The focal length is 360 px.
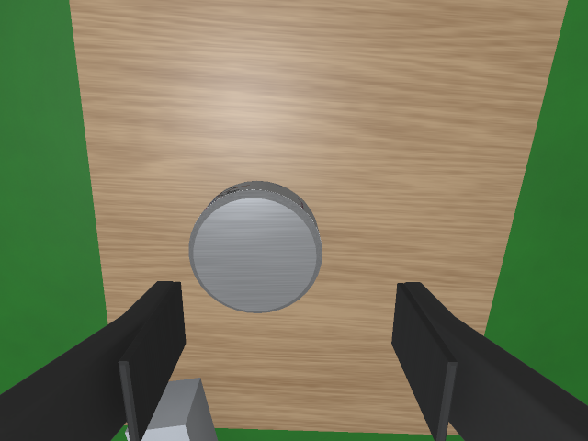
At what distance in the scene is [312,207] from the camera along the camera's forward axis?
0.254 m

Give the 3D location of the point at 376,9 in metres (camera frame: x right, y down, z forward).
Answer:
(0.049, -0.126, 0.216)

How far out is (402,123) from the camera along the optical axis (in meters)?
0.237

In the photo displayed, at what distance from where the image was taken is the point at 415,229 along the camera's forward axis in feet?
0.852

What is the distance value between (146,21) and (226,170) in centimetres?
9.9

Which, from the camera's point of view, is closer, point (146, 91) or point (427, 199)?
point (146, 91)

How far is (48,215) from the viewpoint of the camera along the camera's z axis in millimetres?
253

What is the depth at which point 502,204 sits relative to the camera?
0.255 meters

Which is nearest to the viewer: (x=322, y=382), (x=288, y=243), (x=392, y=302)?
(x=288, y=243)

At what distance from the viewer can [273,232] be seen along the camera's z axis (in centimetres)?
22.2

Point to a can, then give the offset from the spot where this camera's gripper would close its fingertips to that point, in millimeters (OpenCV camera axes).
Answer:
(255, 247), offset (-22, -11, 115)

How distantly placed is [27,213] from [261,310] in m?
0.177

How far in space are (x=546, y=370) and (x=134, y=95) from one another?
377 millimetres

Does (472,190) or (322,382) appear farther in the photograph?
(322,382)

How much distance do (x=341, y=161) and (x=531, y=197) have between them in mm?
137

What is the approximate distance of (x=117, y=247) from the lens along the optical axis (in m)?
0.261

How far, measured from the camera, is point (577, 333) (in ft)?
0.948

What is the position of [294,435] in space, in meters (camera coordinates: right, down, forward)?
(0.000, 0.188, 0.317)
